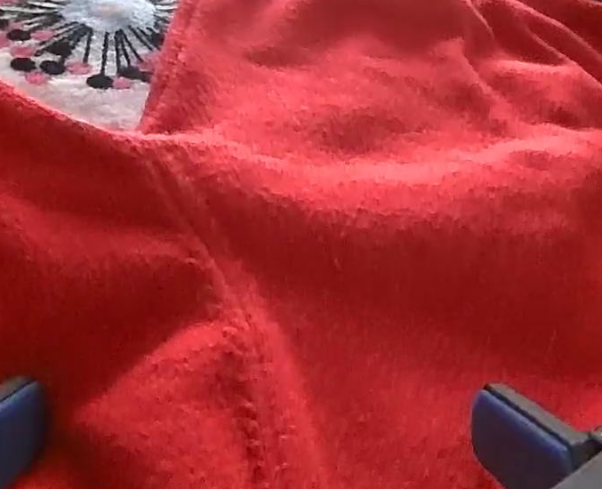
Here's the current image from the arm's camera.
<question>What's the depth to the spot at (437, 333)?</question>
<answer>0.167 m</answer>
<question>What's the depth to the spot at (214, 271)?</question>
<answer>0.156 m</answer>
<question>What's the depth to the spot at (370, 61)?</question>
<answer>0.257 m</answer>
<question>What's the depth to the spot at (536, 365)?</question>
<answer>0.173 m</answer>
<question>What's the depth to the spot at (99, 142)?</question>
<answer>0.172 m</answer>
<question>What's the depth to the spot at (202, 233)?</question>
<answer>0.164 m</answer>
